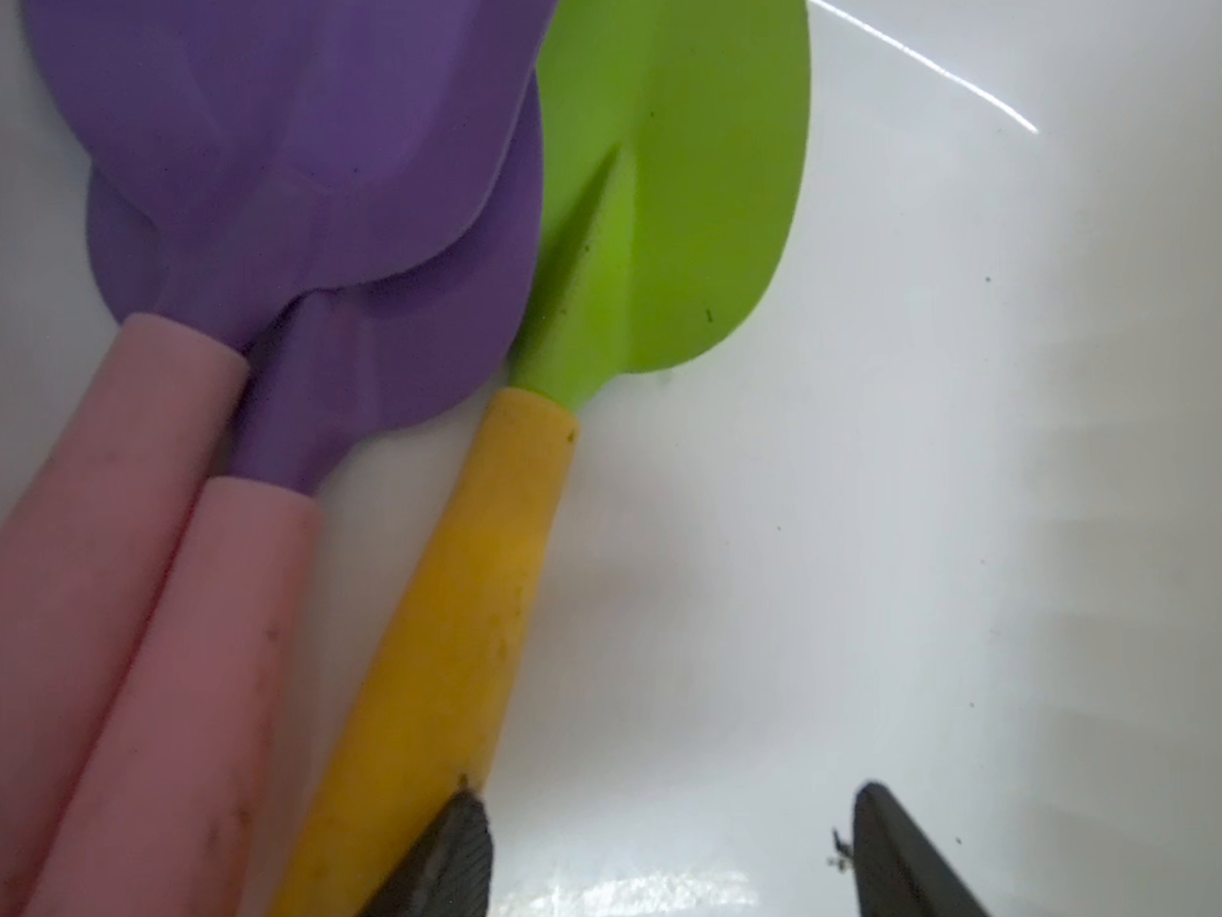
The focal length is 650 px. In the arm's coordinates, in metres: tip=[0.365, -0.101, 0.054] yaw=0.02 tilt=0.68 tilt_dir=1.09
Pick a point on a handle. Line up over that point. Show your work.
Handle: pixel (417, 740)
Going straight down, the gripper lands at: (607, 747)
Error right in the image ≈ -0.035 m
Error up in the image ≈ 0.012 m
Image right, in the arm's axes = (cos(yaw), sin(yaw)) = (cos(0.02), sin(0.02)) = (1.000, 0.020)
Image up, in the arm's axes = (-sin(yaw), cos(yaw)) = (-0.020, 1.000)
Move = error right × image right + error up × image up = -0.035 × (1.000, 0.020) + 0.012 × (-0.020, 1.000) = (-0.035, 0.011) m
Goal = tip + move = (0.365, -0.101) + (-0.035, 0.011) = (0.330, -0.090) m
Length of the move = √((-0.035)² + 0.011²) = 0.037 m
Lined up already (within 0.02 m)? 0.037 ≥ 0.02, so no
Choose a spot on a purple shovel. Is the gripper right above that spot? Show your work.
Purple shovel: pixel (288, 14)
Going straight down, the gripper lands at: (607, 747)
Error right in the image ≈ -0.059 m
Error up in the image ≈ 0.116 m
Image right, in the arm's axes = (cos(yaw), sin(yaw)) = (cos(0.02), sin(0.02)) = (1.000, 0.020)
Image up, in the arm's axes = (-sin(yaw), cos(yaw)) = (-0.020, 1.000)
Move = error right × image right + error up × image up = -0.059 × (1.000, 0.020) + 0.116 × (-0.020, 1.000) = (-0.061, 0.115) m
Goal = tip + move = (0.365, -0.101) + (-0.061, 0.115) = (0.304, 0.014) m
Length of the move = √((-0.061)² + 0.115²) = 0.130 m
Lined up (within 0.02 m)? 0.130 ≥ 0.02, so no
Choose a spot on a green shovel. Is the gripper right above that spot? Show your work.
Green shovel: pixel (677, 47)
Going straight down, the gripper lands at: (607, 747)
Error right in the image ≈ -0.001 m
Error up in the image ≈ 0.108 m
Image right, in the arm's axes = (cos(yaw), sin(yaw)) = (cos(0.02), sin(0.02)) = (1.000, 0.020)
Image up, in the arm's axes = (-sin(yaw), cos(yaw)) = (-0.020, 1.000)
Move = error right × image right + error up × image up = -0.001 × (1.000, 0.020) + 0.108 × (-0.020, 1.000) = (-0.003, 0.108) m
Goal = tip + move = (0.365, -0.101) + (-0.003, 0.108) = (0.362, 0.007) m
Length of the move = √((-0.003)² + 0.108²) = 0.108 m
Lined up (within 0.02 m)? 0.108 ≥ 0.02, so no
